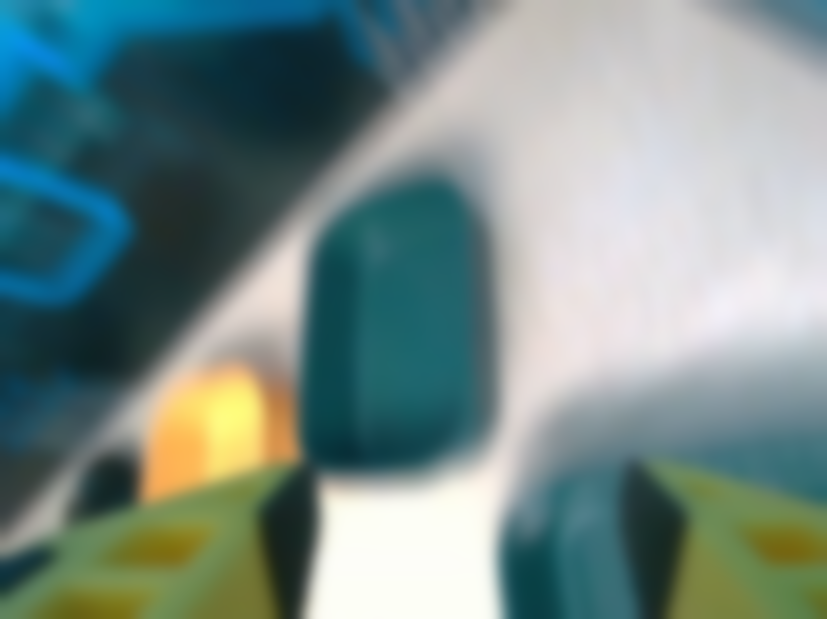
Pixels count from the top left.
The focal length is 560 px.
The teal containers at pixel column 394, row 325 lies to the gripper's left.
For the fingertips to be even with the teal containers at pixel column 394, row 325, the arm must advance 36.1 cm.
